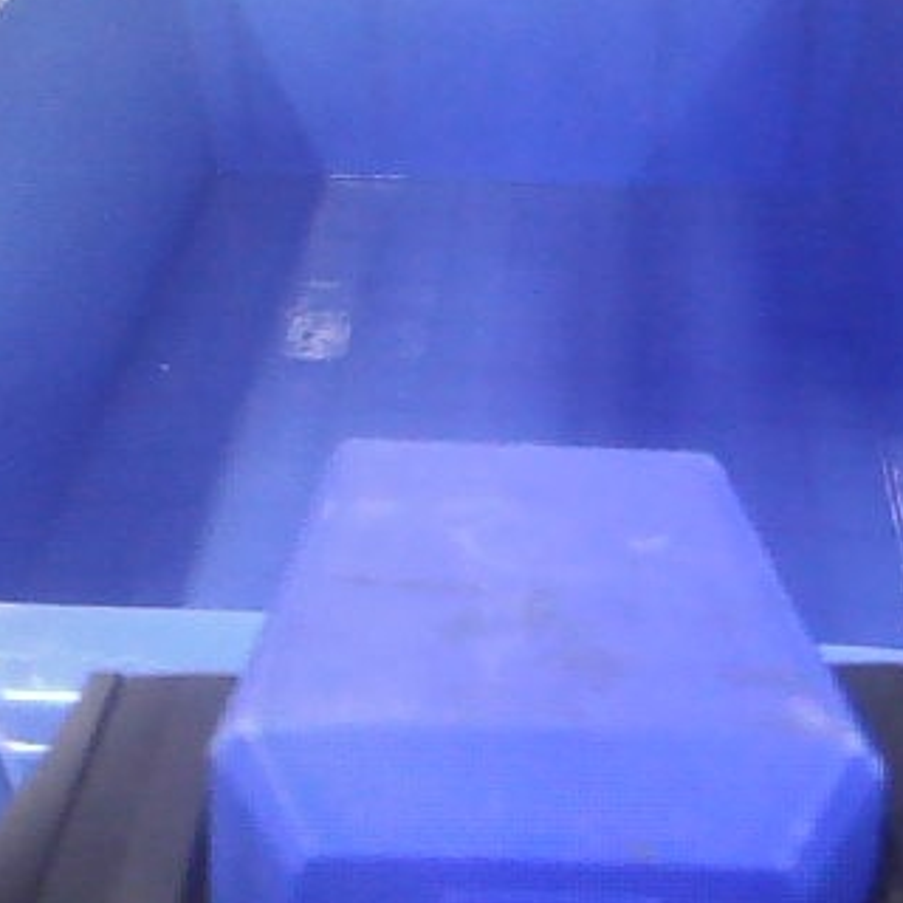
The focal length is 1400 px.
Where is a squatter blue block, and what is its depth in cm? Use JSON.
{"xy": [548, 783], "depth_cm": 7.5}
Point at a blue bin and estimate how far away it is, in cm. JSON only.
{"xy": [323, 134], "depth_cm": 68.2}
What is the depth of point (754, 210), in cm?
67.1
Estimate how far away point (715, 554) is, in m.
0.100
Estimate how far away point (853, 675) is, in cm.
10.4
